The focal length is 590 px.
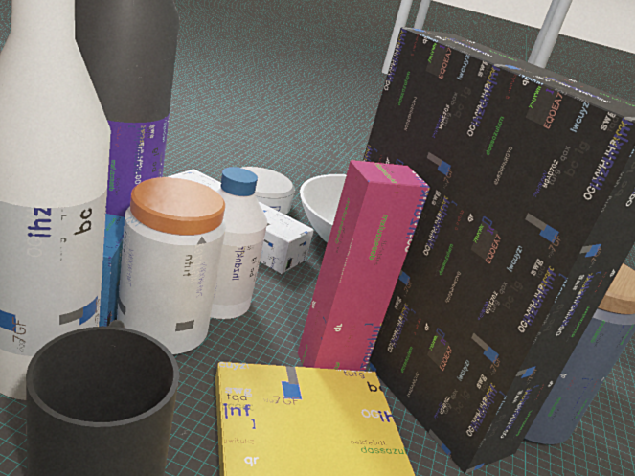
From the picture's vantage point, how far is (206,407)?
43.1 cm

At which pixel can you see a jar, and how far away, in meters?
(170,260), 0.420 meters

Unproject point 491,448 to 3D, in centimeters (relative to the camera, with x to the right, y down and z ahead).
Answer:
(12.7, 15.4, 43.5)

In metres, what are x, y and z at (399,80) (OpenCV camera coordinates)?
(0.063, -0.120, 0.460)

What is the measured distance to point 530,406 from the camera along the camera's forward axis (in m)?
0.430

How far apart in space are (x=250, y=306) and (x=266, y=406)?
146 millimetres

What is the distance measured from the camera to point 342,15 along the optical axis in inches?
102.18

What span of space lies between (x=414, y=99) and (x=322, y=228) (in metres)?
0.231

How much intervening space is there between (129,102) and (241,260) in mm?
156

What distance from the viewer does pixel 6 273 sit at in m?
0.350

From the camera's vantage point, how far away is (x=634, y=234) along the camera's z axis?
37.2cm

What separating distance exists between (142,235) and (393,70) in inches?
8.96

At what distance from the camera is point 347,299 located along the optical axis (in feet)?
1.467

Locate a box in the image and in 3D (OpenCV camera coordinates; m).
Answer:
(361,264), at (0.032, 0.020, 0.434)

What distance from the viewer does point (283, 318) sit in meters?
0.551

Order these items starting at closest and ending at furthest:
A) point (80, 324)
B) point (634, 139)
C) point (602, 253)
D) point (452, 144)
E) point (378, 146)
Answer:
point (634, 139) < point (602, 253) < point (80, 324) < point (452, 144) < point (378, 146)

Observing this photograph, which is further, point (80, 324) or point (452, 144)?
point (452, 144)

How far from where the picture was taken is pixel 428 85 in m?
0.436

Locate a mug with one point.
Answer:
[99, 456]
